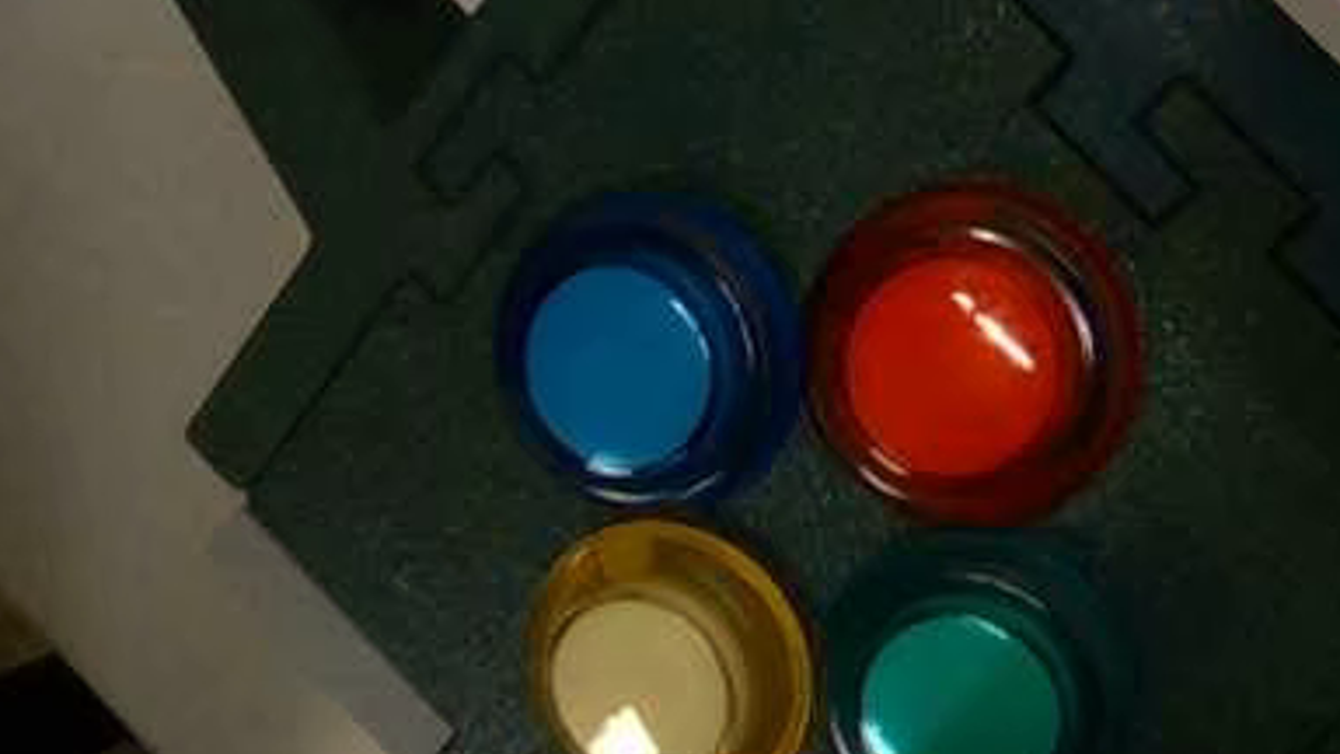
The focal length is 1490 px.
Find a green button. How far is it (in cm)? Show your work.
Location: (961, 696)
Edge pixels: (862, 688), (1062, 720)
Size in pixels = sqrt((1062 - 862)^2 + (720 - 688)^2) = 203 px
Actual size ≈ 2.0 cm
Distance from the camera = focal length * actual size / size in pixels = 1490 * 2.0 / 203 = 14.7 cm
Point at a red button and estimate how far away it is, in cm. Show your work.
Location: (961, 357)
Edge pixels: (846, 363), (1076, 363)
Size in pixels = 1076 - 846 = 230 px
Actual size ≈ 2.2 cm
Distance from the camera = focal length * actual size / size in pixels = 1490 * 2.2 / 230 = 14.3 cm
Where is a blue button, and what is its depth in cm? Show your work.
Location: (612, 336)
Edge pixels: (619, 267), (619, 472)
Size in pixels = 472 - 267 = 205 px
Actual size ≈ 2.1 cm
Distance from the camera = focal length * actual size / size in pixels = 1490 * 2.1 / 205 = 15.3 cm
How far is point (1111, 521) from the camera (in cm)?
14.8
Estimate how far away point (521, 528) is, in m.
0.168
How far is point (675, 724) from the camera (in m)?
0.159
